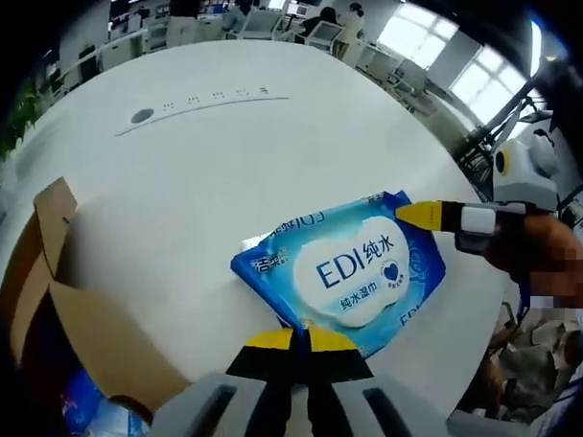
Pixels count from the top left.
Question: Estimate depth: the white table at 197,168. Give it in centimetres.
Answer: 19.6cm

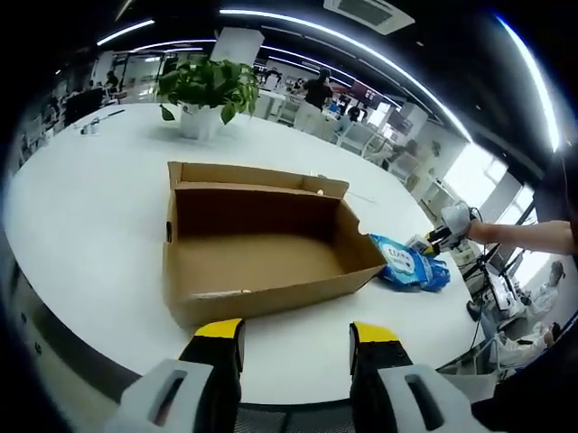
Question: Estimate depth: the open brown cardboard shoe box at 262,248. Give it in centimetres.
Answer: 31.4cm

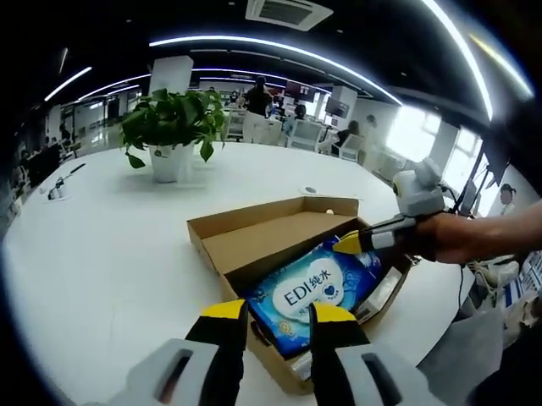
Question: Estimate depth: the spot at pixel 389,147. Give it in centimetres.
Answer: 409.3cm

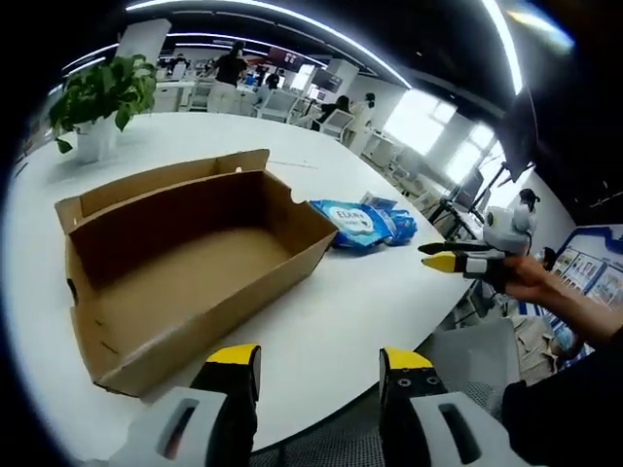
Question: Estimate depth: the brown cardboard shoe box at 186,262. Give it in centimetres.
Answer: 22.5cm

